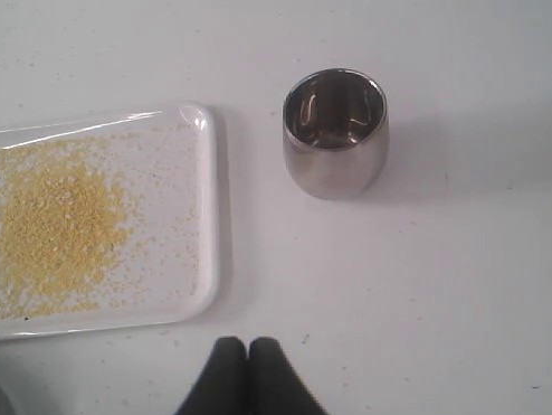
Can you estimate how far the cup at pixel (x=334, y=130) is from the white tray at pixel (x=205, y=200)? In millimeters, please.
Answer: 116
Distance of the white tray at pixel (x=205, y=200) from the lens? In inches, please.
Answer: 17.6
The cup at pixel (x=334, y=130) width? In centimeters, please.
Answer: 7.2
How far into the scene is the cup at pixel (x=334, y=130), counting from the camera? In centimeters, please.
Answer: 42.7
